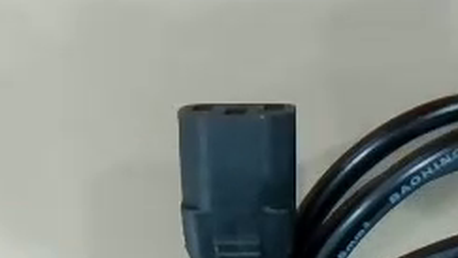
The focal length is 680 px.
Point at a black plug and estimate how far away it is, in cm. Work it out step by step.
Location: (232, 185)
Edge pixels: (184, 221), (297, 218)
Size in pixels = √((297 - 184)² + (221 - 218)²) = 113 px
True size ≈ 2.1 cm
Distance = focal length · true size / size in pixels = 680 · 2.1 / 113 = 12.6 cm
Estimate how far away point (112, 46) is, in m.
0.161
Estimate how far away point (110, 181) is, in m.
0.173
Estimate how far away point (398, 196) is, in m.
0.136
